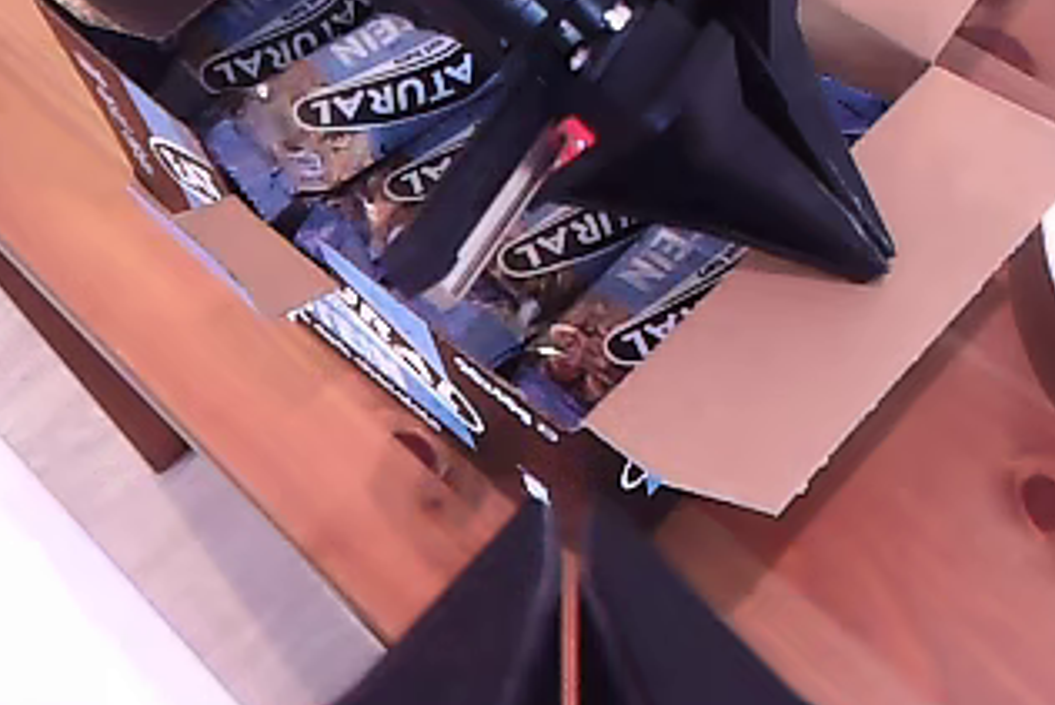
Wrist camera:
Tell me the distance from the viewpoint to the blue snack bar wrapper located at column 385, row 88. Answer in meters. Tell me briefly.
The depth of the blue snack bar wrapper located at column 385, row 88 is 0.43 metres.

